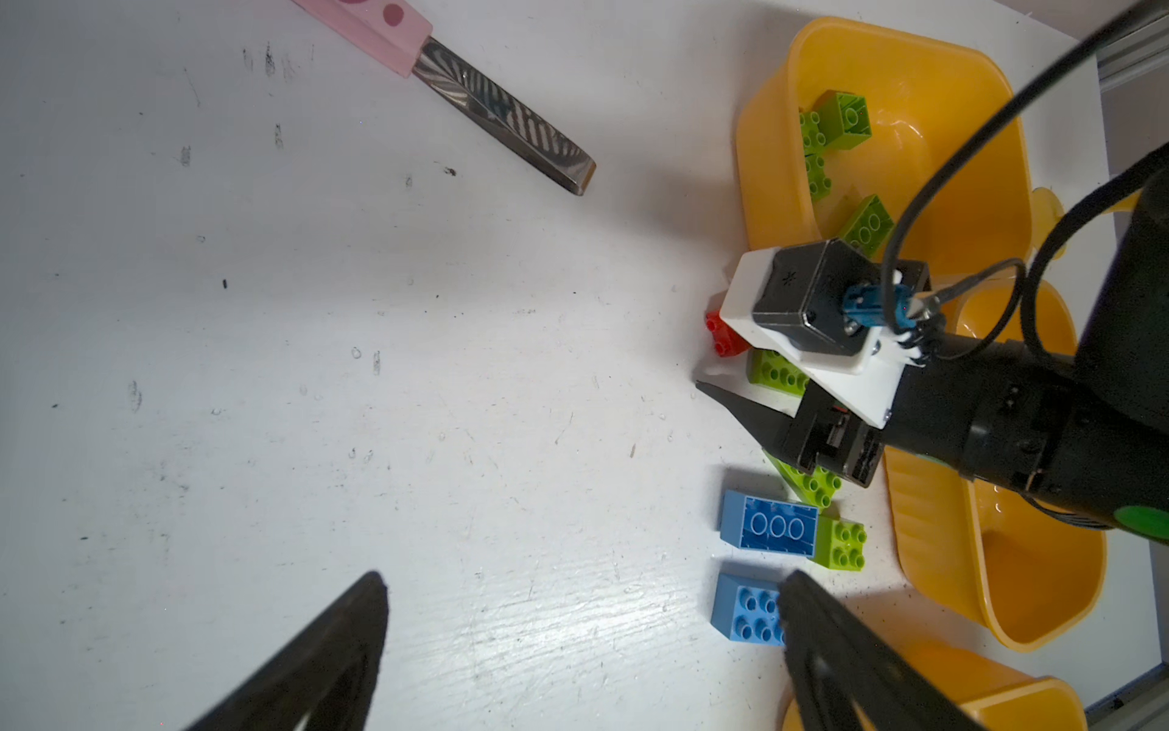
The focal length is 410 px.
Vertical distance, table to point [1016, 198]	5.8 cm
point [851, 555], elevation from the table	1.9 cm
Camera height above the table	24.2 cm
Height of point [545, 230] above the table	0.0 cm
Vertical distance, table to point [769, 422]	6.7 cm
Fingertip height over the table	14.9 cm
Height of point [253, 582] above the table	0.0 cm
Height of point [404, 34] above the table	2.8 cm
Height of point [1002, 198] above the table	5.0 cm
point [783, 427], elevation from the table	7.5 cm
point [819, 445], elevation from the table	8.8 cm
